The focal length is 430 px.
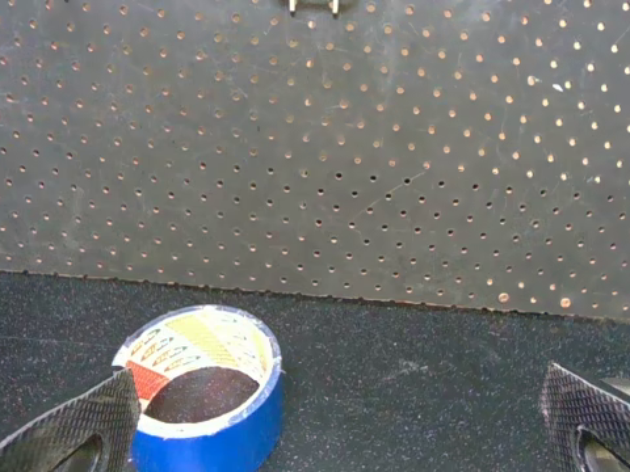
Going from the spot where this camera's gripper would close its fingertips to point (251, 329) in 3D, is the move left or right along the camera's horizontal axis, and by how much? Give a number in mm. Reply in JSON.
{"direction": "left", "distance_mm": 44}

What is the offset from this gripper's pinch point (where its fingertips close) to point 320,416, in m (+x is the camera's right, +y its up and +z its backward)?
(-0.002, -0.079, -0.163)

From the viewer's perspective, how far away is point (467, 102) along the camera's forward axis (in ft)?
0.96

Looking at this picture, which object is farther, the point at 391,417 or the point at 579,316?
the point at 579,316

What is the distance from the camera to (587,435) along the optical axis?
0.08m

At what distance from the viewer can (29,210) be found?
356mm

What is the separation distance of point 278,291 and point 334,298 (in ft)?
0.15

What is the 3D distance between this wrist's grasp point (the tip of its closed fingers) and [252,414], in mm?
133

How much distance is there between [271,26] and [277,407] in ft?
0.79

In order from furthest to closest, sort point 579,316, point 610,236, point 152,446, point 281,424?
point 579,316 > point 610,236 > point 281,424 > point 152,446

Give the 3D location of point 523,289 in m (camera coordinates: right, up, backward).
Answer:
(0.169, -0.043, -0.338)

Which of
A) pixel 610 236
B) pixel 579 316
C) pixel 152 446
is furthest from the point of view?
pixel 579 316

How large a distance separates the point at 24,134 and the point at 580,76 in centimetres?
40.3

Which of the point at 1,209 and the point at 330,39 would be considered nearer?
the point at 330,39

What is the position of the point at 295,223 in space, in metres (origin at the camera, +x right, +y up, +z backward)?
(-0.014, 0.010, -0.337)

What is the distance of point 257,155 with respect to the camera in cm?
32.1

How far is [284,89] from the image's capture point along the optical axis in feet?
0.99

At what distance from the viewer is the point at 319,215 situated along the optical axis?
333 millimetres

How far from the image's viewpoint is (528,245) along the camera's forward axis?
1.066 feet

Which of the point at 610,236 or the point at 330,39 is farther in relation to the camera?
the point at 610,236

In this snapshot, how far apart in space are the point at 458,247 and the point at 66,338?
296mm

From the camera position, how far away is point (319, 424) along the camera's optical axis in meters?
0.26

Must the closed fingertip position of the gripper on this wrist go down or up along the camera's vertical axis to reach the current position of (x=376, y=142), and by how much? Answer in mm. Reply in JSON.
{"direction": "up", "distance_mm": 99}

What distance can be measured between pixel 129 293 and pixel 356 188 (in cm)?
20.3

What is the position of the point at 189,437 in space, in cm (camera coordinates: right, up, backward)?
(-5.7, -9.2, -19.8)

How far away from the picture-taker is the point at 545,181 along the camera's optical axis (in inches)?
12.08

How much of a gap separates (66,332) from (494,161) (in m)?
0.33
